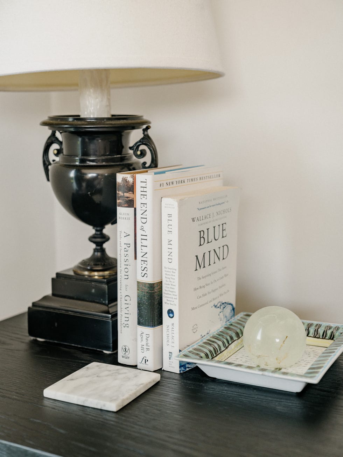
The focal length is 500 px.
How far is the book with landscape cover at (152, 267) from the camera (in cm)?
77.4
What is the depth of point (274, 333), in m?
0.73
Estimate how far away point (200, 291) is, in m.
0.80
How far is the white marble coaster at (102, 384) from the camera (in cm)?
71.4
